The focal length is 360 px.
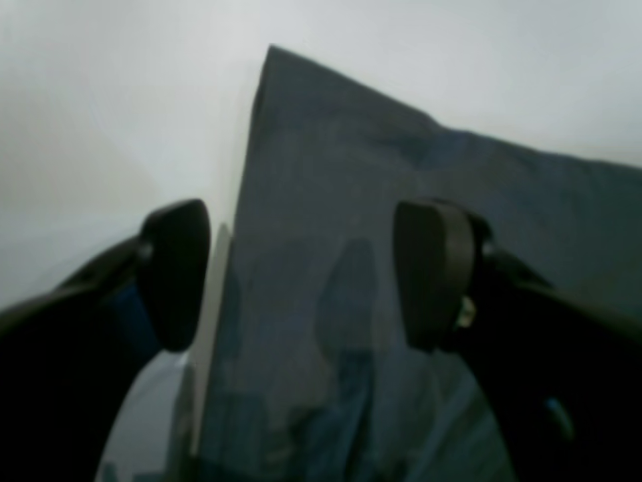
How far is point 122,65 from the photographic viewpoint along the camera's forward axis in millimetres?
123

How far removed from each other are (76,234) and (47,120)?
1.50 inches

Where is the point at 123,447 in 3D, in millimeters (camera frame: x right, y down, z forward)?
(-72, 75, 128)

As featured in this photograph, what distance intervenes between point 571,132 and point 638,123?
0.043 metres

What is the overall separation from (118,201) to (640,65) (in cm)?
25.9

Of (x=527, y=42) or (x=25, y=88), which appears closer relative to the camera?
(x=25, y=88)

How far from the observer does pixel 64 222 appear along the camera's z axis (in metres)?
0.121

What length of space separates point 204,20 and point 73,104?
0.180 ft

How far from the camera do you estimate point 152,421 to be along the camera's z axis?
125 mm

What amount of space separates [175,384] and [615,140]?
23.9cm

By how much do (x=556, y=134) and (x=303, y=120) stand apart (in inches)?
5.15

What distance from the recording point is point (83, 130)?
4.72 inches

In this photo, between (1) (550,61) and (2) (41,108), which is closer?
(2) (41,108)

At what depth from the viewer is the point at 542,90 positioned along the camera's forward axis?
0.180 m

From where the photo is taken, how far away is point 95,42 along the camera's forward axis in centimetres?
12.0

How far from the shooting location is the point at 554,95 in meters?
0.182

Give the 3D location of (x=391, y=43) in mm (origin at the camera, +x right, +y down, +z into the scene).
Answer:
(30, -83, 155)

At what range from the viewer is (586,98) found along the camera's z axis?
0.187 metres

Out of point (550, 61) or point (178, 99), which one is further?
point (550, 61)

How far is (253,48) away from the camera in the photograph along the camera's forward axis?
137mm

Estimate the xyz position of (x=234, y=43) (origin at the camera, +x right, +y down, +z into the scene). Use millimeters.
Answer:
(-32, -73, 135)
